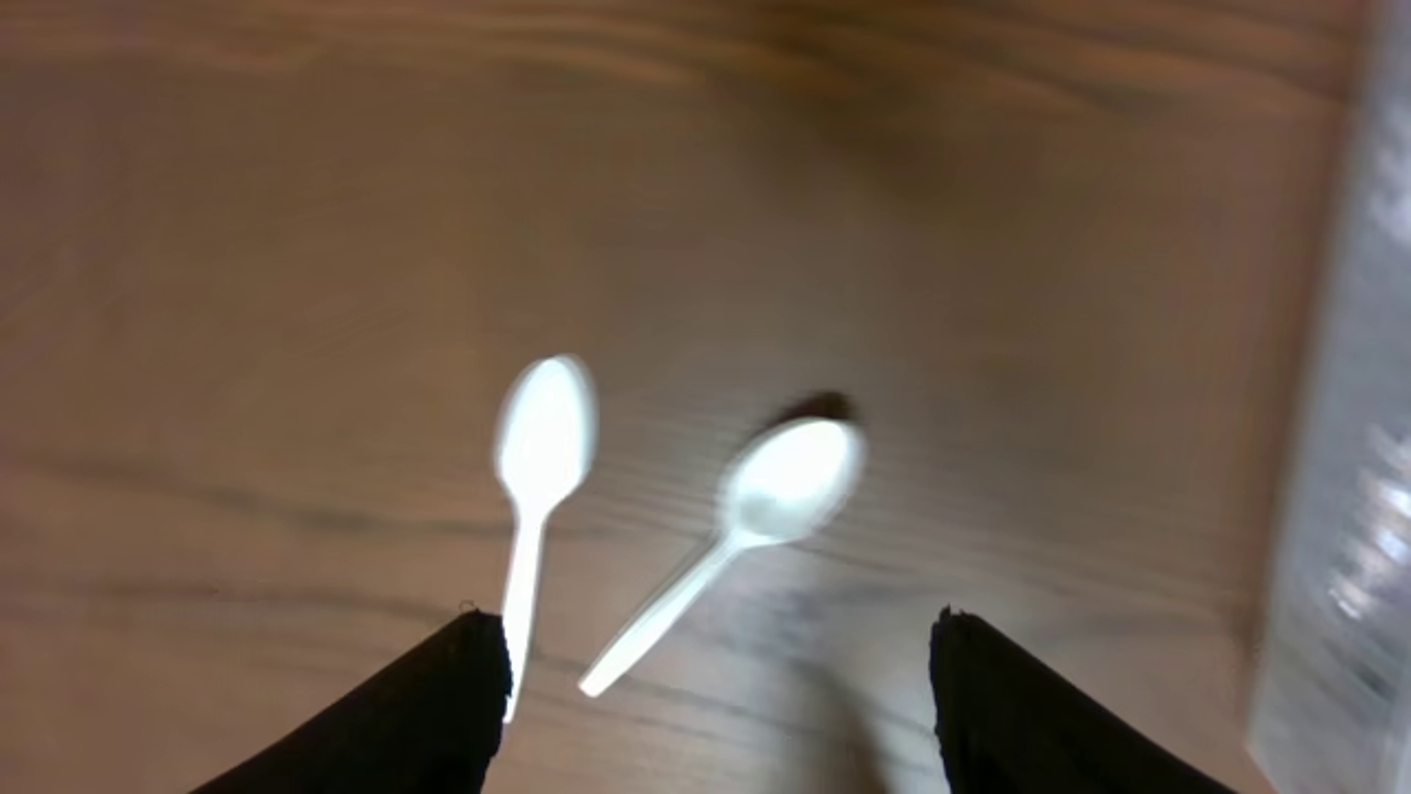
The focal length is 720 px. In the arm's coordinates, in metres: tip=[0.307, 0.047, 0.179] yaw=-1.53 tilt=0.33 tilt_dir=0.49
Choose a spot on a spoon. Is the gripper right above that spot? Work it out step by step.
Spoon: at (785, 484)
Going straight down, the gripper lands at: (781, 408)
Gap right in the image ≈ 0.003 m
Gap up in the image ≈ -0.029 m
Image right, in the arm's axes = (cos(yaw), sin(yaw)) = (cos(-1.53), sin(-1.53)) = (0.041, -0.999)
Image up, in the arm's axes = (-sin(yaw), cos(yaw)) = (0.999, 0.041)
Move = gap right × image right + gap up × image up = 0.003 × (0.041, -0.999) + (-0.029) × (0.999, 0.041) = (-0.029, -0.004) m
Goal = tip + move = (0.307, 0.047) + (-0.029, -0.004) = (0.278, 0.043) m
Distance to move = √((-0.029)² + (-0.004)²) = 0.029 m
Lined up (within 0.02 m)? 0.029 ≥ 0.02, so no
